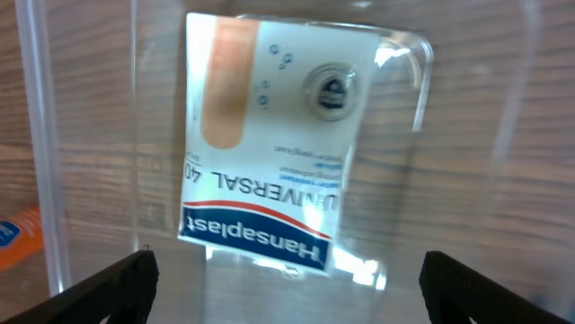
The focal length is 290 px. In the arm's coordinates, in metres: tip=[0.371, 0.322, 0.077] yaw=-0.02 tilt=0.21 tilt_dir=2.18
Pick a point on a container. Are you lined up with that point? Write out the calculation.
Container: at (460, 189)
Going straight down, the gripper lands at: (303, 184)
Error right in the picture ≈ 0.088 m
Error up in the picture ≈ 0.001 m
Picture right, in the arm's axes = (cos(yaw), sin(yaw)) = (cos(-0.02), sin(-0.02)) = (1.000, -0.020)
Picture up, in the arm's axes = (-sin(yaw), cos(yaw)) = (0.020, 1.000)
Move = error right × picture right + error up × picture up = 0.088 × (1.000, -0.020) + 0.001 × (0.020, 1.000) = (0.088, -0.001) m
Goal = tip + move = (0.371, 0.322) + (0.088, -0.001) = (0.459, 0.321) m
Distance to move = √(0.088² + (-0.001)²) = 0.088 m
Lined up (within 0.02 m)? 0.088 ≥ 0.02, so no
